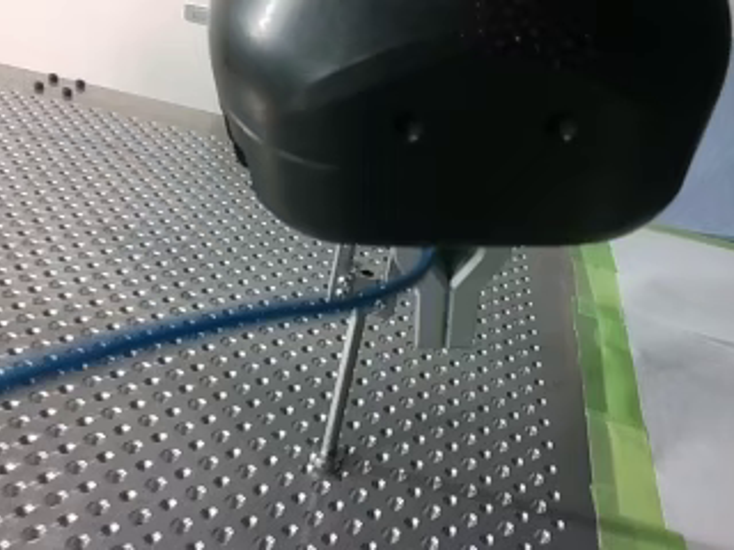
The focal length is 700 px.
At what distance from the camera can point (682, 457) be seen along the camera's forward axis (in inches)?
17.37

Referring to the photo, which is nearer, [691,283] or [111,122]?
[691,283]

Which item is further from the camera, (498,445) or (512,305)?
(512,305)

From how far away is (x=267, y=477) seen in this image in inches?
14.36

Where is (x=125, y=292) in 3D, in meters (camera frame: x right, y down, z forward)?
(-0.163, 0.012, 0.477)

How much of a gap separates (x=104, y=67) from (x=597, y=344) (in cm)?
102.4

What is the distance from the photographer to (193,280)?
1.661ft

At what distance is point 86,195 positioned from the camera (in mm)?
577

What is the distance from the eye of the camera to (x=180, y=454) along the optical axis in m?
0.37

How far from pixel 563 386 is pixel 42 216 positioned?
0.40 m

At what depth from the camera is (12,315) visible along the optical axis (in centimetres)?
43.7

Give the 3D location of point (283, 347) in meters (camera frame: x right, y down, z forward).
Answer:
(-0.055, 0.048, 0.458)

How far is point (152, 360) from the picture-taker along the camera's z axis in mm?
424

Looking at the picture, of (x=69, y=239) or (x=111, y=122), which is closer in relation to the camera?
(x=69, y=239)

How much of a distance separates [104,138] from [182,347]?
317 millimetres

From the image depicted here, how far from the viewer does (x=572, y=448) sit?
0.43 m

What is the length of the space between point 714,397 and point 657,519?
0.16 metres

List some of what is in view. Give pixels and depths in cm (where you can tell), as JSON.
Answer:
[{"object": "clip", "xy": [358, 276]}, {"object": "cable", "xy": [131, 342]}, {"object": "thin post", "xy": [342, 390], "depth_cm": 35.4}]
